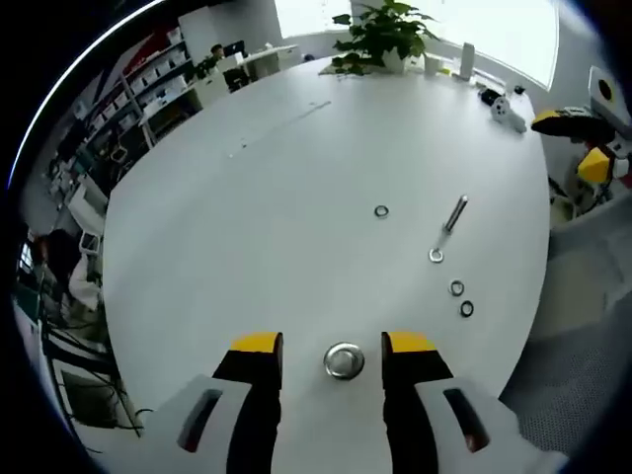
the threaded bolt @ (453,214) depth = 21.4 cm
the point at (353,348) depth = 17.3 cm
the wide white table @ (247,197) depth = 31.1 cm
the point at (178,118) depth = 275.9 cm
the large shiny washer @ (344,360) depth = 16.7 cm
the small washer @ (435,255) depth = 22.5 cm
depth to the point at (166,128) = 270.6 cm
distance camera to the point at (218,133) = 47.2 cm
